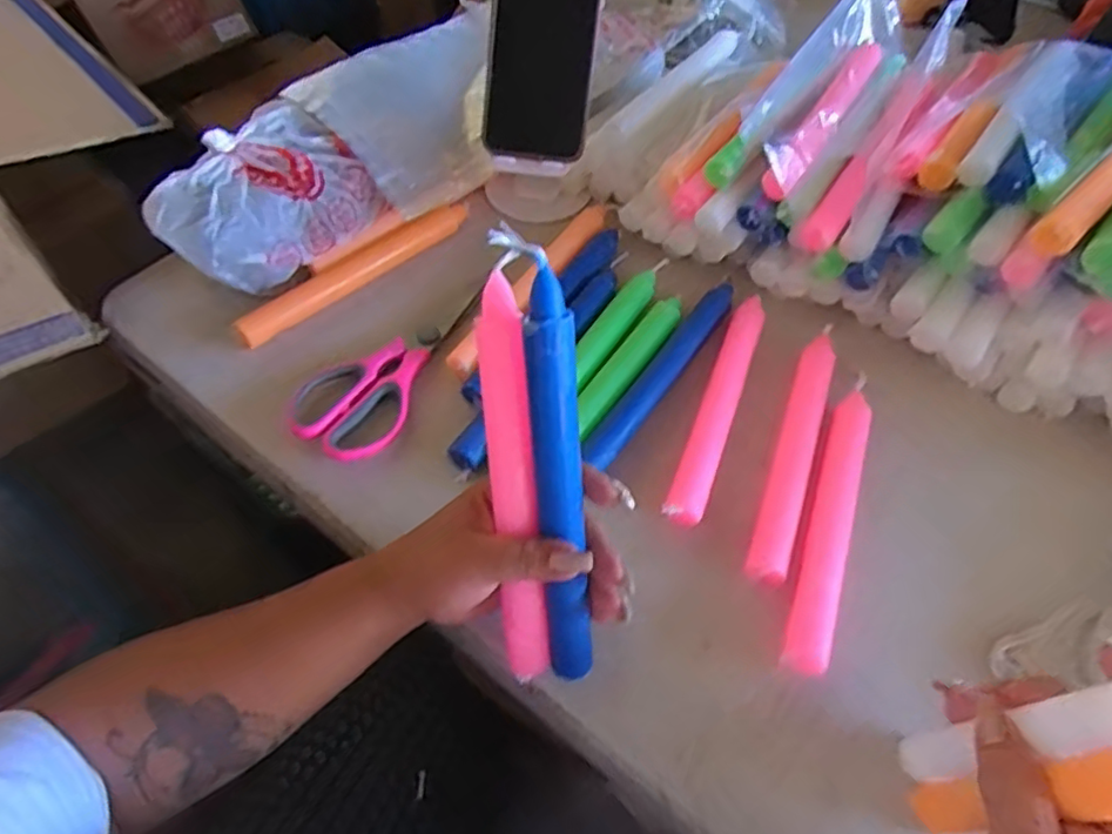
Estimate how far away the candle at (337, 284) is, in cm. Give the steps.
Opposite edges: (240, 340), (468, 206)
Physical span ~ 20.5 cm
Apparent span = sqrt((468 - 240)**2 + (340 - 206)**2) = 264 px
Focal length ~ 670 px
Depth = focal length * physical span / apparent span = 670 * 20.5 / 264 = 52.0 cm
